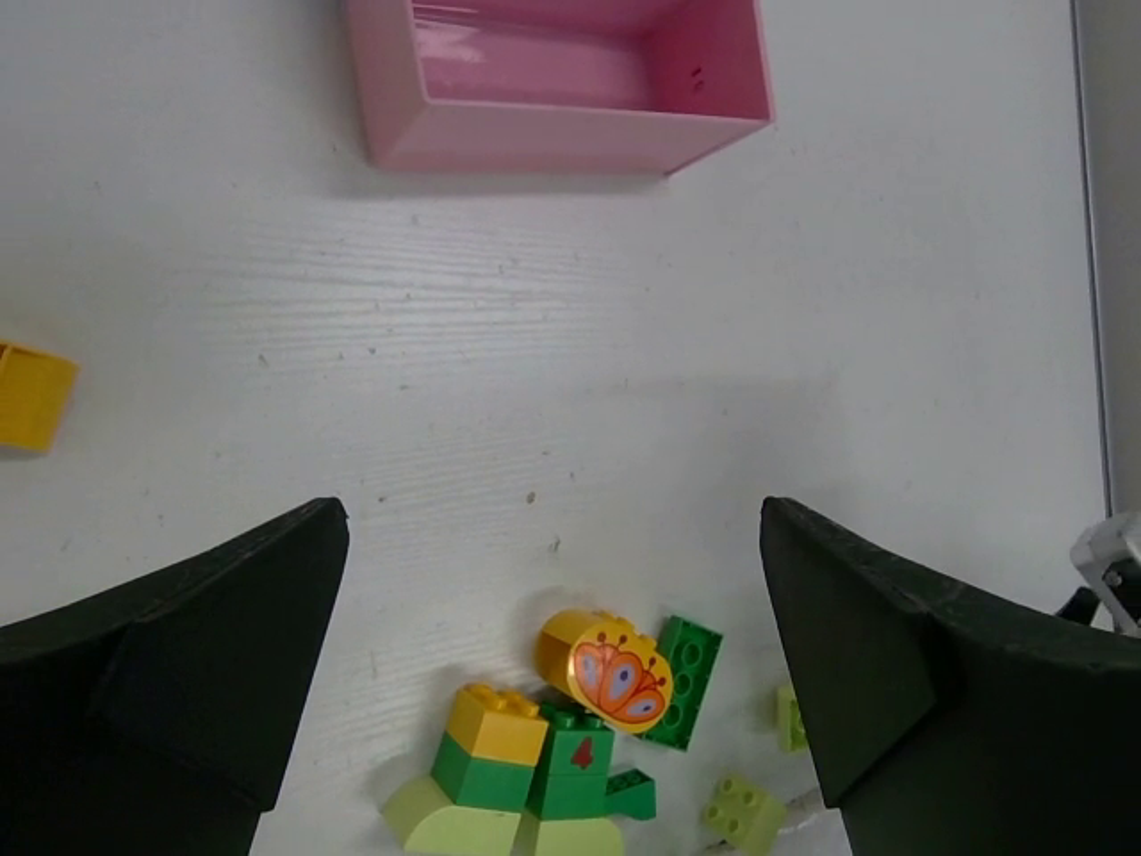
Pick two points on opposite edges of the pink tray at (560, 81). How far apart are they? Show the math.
Real size ≈ 17.9 cm
Opposite edges: (359, 88), (771, 88)
Size in the image = 771 - 359 = 412 px
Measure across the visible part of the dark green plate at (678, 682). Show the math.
Real size ≈ 6.4 cm
Opposite edges: (655, 743), (695, 623)
Size in the image = √((695 - 655)² + (743 - 623)²) = 126 px
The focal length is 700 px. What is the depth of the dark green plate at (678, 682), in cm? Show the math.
Depth = focal length · real size / size in the image = 700 · 6.4 / 126 = 35.6 cm
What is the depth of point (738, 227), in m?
0.401
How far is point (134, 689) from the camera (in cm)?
8.1
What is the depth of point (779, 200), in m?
0.418
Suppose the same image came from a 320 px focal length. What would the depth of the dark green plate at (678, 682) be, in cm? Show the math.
Depth = focal length · real size / size in the image = 320 · 6.4 / 126 = 16.3 cm
